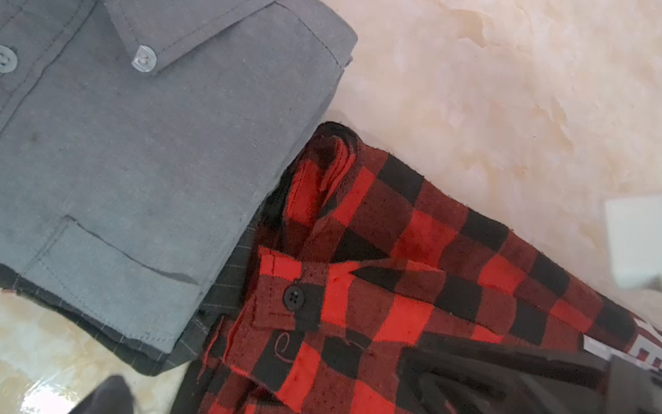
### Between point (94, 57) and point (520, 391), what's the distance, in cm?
Roughly 21.6 centimetres

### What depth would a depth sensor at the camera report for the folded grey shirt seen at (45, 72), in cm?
Roughly 17.7 centimetres

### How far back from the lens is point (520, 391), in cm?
Roughly 9.2 centimetres

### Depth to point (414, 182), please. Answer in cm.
Roughly 29.0 centimetres

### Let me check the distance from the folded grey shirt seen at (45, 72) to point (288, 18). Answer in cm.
Roughly 12.5 centimetres

